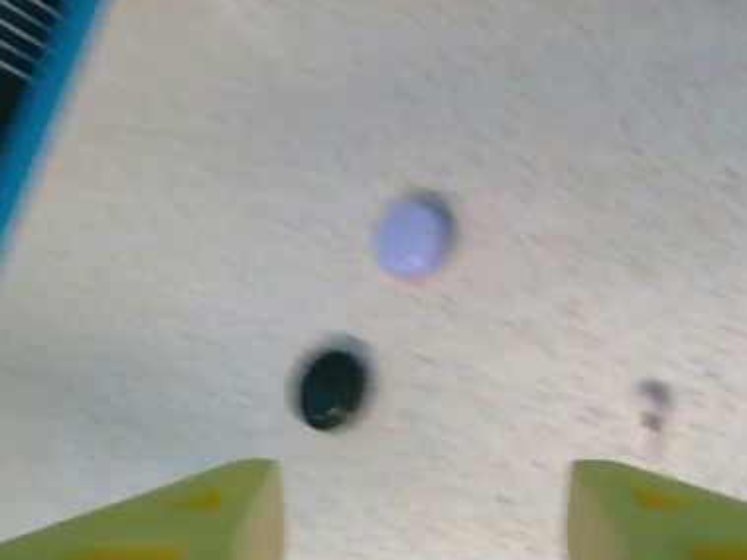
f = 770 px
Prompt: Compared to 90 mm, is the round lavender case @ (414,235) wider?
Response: No.

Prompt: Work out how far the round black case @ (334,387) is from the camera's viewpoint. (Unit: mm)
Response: 453

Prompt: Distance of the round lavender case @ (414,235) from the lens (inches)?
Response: 18

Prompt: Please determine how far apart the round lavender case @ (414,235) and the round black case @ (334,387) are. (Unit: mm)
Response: 101

